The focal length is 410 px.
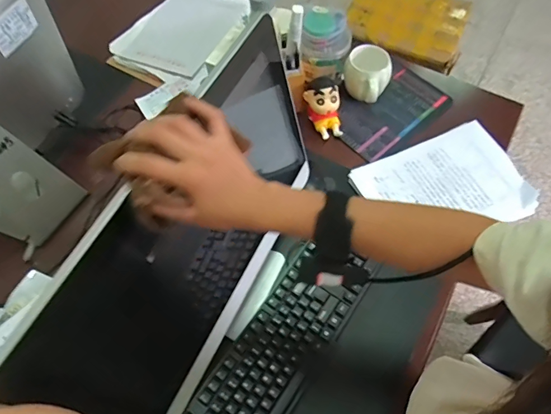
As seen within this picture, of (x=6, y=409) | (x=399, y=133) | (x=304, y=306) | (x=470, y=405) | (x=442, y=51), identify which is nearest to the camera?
(x=6, y=409)

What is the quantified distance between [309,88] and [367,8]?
657 mm

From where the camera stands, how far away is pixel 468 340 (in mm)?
1306

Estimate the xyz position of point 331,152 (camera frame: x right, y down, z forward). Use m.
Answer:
(0.117, -0.109, 0.832)

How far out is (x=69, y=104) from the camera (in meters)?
0.803

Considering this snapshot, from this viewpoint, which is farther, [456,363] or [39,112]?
[39,112]

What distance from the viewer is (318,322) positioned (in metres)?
0.640

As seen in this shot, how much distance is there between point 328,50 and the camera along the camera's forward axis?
0.909 m

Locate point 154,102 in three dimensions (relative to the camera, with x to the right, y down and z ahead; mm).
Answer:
(-255, -222, 899)

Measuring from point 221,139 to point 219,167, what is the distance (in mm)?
31

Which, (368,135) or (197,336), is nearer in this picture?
(197,336)

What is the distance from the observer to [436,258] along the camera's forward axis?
0.361m

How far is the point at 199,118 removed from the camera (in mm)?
396

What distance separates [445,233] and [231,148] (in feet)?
0.703

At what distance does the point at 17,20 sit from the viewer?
0.634 meters

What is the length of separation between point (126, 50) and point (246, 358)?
0.740 m

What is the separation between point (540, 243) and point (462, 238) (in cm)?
6.8

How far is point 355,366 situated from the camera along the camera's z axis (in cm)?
60.4

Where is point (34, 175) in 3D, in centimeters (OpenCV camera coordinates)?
(-39.8, -5.1, 70.4)

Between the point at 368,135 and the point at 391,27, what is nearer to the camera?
the point at 368,135

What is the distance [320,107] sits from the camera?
0.809 metres

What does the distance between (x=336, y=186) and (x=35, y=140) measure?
572 millimetres

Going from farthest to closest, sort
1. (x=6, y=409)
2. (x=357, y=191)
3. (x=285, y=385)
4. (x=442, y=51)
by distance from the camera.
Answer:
(x=442, y=51)
(x=357, y=191)
(x=285, y=385)
(x=6, y=409)
